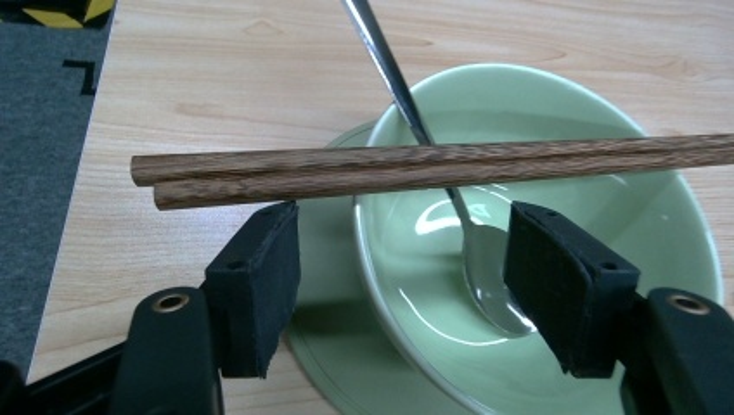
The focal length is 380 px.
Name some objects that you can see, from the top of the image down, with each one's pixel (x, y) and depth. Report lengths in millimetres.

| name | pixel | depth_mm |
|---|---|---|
| brown wooden chopstick | [386, 168] | 106 |
| brown wooden chopstick | [146, 170] | 91 |
| green bowl | [409, 242] | 164 |
| metal spoon | [483, 248] | 147 |
| green plate | [334, 332] | 154 |

